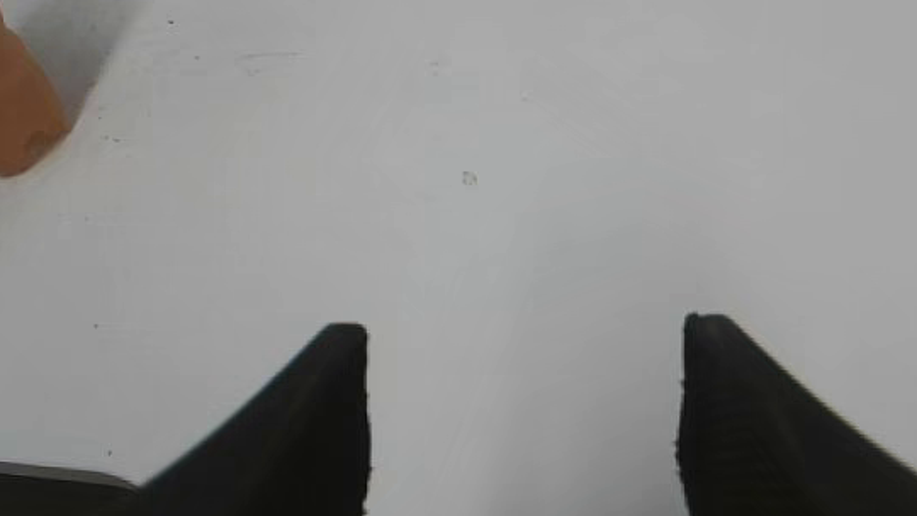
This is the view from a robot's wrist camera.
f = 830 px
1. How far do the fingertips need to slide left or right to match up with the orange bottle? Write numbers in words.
Left by two hundred twenty-three millimetres.
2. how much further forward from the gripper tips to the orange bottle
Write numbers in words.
Two hundred seventy-three millimetres.
